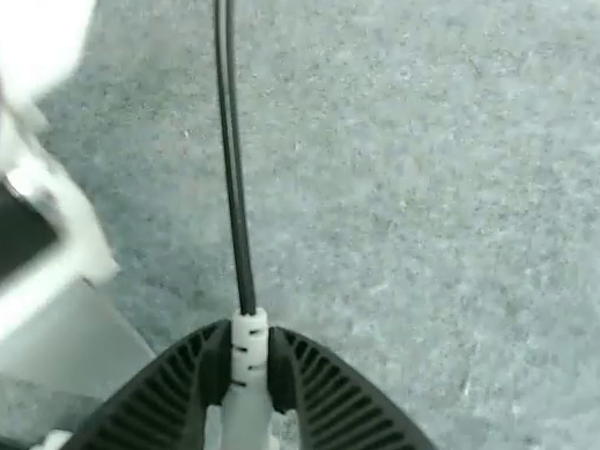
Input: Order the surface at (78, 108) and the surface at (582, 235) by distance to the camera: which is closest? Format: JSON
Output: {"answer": "surface at (582, 235)"}
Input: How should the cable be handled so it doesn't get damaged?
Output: Gently, without sharp bends
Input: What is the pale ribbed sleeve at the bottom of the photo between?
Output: It is between the two black ridged gripper fingers.
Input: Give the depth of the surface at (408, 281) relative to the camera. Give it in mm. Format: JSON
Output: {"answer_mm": 255}
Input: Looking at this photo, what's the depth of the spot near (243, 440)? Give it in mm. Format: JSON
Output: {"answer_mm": 120}
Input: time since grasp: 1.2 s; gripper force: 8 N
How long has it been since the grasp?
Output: 1.2 s
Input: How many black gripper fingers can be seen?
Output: There are two black gripper fingers.
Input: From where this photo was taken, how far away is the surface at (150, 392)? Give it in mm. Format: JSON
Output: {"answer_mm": 94}
